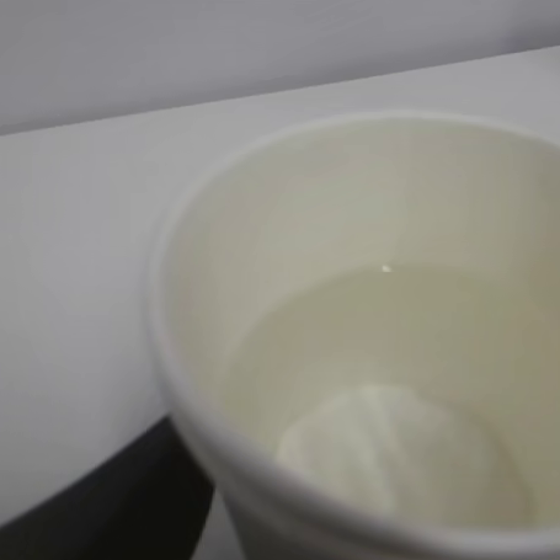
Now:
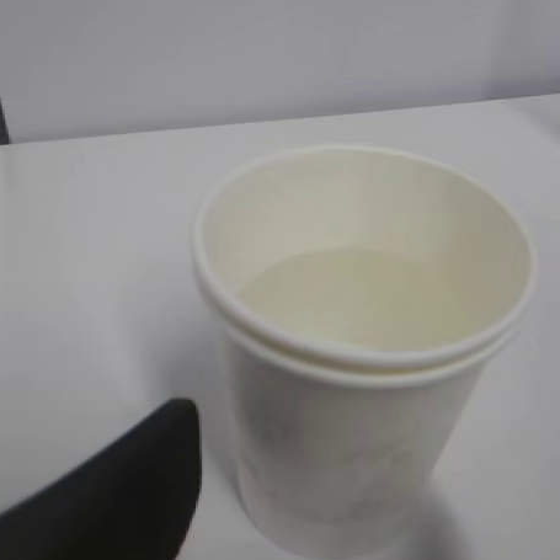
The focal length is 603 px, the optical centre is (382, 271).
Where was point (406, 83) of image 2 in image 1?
[415, 40]
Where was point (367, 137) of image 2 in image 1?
[376, 106]
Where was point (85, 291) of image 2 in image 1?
[42, 328]
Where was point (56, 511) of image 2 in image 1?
on the gripper
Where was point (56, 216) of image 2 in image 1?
[5, 231]
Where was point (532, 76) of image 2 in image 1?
[555, 24]
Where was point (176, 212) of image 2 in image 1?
[155, 215]
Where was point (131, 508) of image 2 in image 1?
on the gripper
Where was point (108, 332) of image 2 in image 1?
[73, 383]
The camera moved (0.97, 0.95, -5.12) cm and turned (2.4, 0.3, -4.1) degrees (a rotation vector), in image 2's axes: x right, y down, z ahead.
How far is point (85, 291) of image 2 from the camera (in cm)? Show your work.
Match in image 1: (42, 328)
Lens distortion: small
Corrected for the turn = (42, 328) rotated by (-2.4, -0.3, 4.1) degrees = (32, 329)
Disparity in x = 32 − 85 = -53 px
Pixels from centre = 32 − 382 = -350 px
Depth = (focal length × move right − pixels from centre × move ahead) / disparity = (603 × 0.97 − (-350) × (-5.12)) / (-53) = (584.91 − 1792) / (-53) = -1207.09 / (-53) = 22.8 cm
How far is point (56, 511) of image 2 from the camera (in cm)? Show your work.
Match in image 1: it moves with the camera, so can't triangulate
Depth by eye ≈ 7.3 cm
